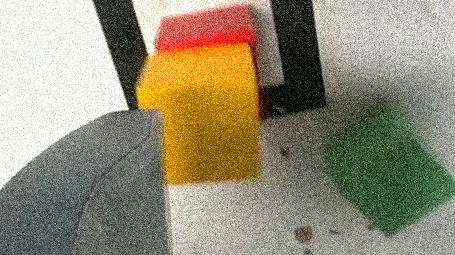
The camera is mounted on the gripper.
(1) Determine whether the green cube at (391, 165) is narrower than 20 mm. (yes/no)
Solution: No
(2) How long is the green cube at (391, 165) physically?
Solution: around 56 mm
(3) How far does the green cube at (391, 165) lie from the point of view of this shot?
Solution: Around 228 mm.
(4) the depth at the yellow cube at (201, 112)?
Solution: Somewhere near 179 mm.
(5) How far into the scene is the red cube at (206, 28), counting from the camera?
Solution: Estimated at 215 mm.
